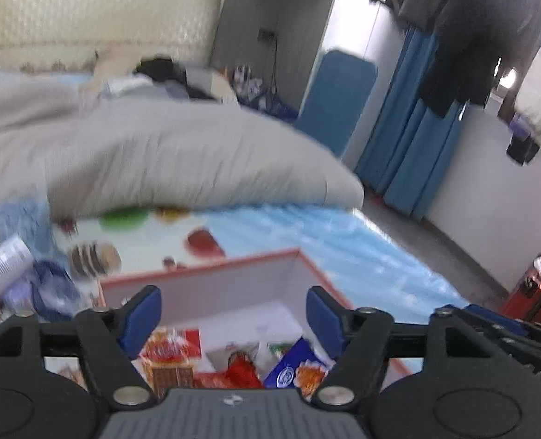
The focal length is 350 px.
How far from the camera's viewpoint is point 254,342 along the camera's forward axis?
511 millimetres

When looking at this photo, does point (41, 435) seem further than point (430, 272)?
No

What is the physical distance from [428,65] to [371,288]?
6.252ft

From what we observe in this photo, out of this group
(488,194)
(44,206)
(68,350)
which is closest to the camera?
(68,350)

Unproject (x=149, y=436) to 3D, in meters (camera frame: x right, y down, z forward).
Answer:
(-0.019, 0.037, 0.047)

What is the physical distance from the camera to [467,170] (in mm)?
2060

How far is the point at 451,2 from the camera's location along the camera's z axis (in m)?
0.997

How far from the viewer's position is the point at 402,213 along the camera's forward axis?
244.4 centimetres

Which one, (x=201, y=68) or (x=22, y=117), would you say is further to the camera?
(x=201, y=68)

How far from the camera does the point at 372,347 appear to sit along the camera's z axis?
8.3 cm

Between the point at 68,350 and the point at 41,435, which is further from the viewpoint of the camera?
the point at 68,350

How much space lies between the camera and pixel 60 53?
1361 mm

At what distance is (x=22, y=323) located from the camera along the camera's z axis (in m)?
0.076

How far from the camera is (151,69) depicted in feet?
4.419

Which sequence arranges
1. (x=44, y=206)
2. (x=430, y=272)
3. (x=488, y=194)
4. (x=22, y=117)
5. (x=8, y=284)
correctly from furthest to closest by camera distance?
(x=488, y=194), (x=430, y=272), (x=22, y=117), (x=44, y=206), (x=8, y=284)

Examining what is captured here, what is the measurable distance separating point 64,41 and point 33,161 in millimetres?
1255

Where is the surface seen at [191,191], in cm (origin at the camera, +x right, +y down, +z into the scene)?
(-16.7, -6.0, 72.4)

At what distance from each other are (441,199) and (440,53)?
4.539ft

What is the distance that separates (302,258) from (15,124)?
0.660m

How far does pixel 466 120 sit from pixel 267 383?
2.224 meters

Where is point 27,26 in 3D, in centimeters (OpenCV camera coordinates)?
(-115.2, -94.1, 118.2)

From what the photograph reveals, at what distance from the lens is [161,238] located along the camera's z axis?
0.660 meters

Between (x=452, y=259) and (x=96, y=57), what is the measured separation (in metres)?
2.495
